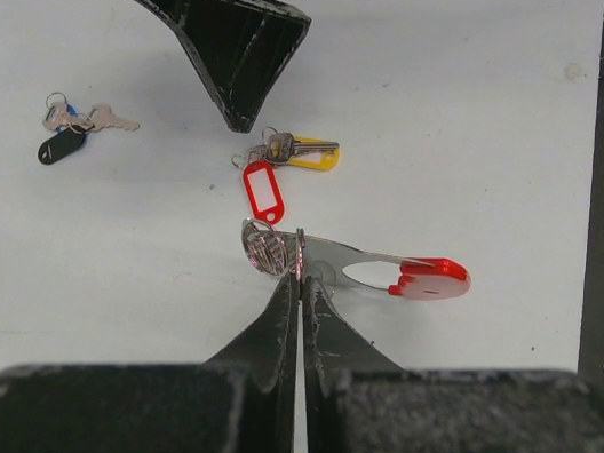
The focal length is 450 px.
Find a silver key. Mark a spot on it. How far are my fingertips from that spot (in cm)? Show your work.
Where the fingertips would meet: at (300, 286), depth ≈ 14.9 cm
Silver key: at (283, 146), depth ≈ 31.7 cm
Forward = object depth − fingertip depth = 31.7 − 14.9 = 16.8 cm
Right of the fingertips ≈ -1.4 cm
Down from the fingertips ≈ -7.9 cm
Straight-line distance = √(forward² + right² + down²) = √(16.8² + (-1.4)² + (-7.9)²) = 18.6 cm
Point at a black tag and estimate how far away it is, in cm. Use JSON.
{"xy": [69, 141], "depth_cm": 36.6}
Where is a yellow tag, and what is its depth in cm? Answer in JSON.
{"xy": [323, 160], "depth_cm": 31.0}
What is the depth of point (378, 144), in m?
0.31
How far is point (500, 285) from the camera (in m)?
0.26
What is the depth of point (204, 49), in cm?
21.7
